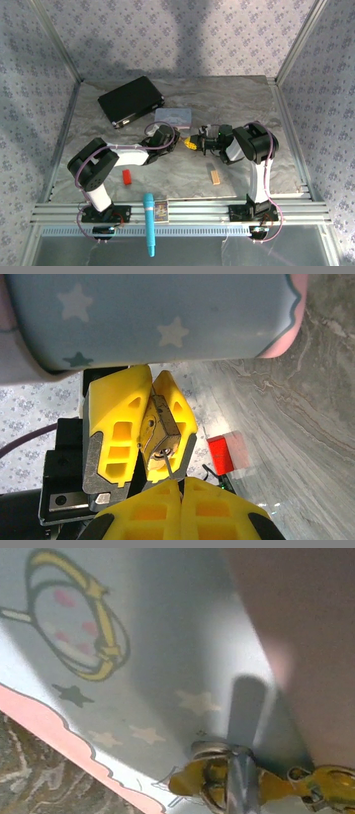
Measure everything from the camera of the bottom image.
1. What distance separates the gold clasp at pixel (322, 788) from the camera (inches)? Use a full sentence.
The picture puts the gold clasp at pixel (322, 788) at a depth of 2.8 inches.
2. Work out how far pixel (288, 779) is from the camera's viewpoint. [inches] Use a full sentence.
The camera sees pixel (288, 779) at a depth of 2.9 inches.
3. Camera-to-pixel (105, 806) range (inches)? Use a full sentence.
From the viewpoint of this photo, pixel (105, 806) is 5.7 inches away.
